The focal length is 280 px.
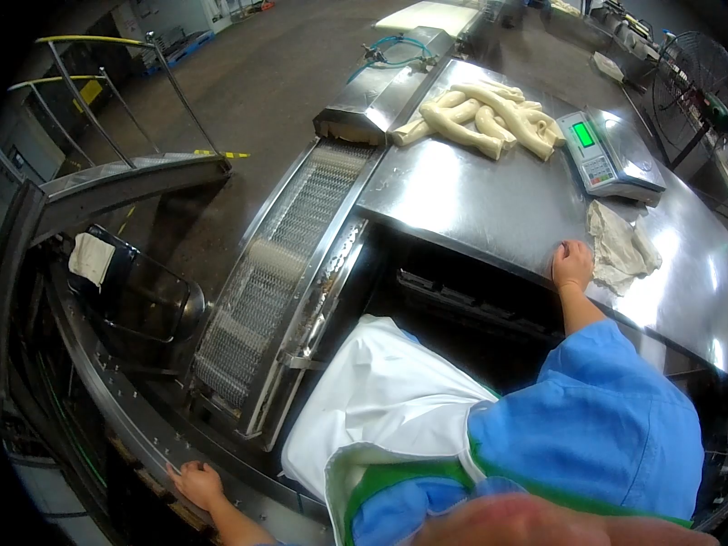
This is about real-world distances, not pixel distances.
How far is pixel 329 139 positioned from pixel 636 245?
861 millimetres

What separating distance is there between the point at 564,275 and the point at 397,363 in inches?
15.06

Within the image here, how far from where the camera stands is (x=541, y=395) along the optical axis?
0.695 ft

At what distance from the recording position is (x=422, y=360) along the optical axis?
53.7 cm

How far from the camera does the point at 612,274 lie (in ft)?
1.49

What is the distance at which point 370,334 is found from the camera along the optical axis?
2.050ft

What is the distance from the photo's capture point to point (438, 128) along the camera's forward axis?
0.59m

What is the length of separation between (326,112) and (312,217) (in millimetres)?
268

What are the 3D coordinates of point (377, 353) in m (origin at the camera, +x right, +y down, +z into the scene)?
(0.027, 0.171, 0.580)

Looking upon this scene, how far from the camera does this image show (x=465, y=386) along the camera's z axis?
477mm

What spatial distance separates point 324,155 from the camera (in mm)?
666

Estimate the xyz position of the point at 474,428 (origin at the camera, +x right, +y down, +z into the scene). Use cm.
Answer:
(11.6, 17.1, 25.2)

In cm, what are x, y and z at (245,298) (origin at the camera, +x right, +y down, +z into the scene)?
(-25.1, 5.4, 55.4)

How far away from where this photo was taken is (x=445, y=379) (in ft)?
1.61

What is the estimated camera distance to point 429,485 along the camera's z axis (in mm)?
198

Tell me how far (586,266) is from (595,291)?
7.7cm
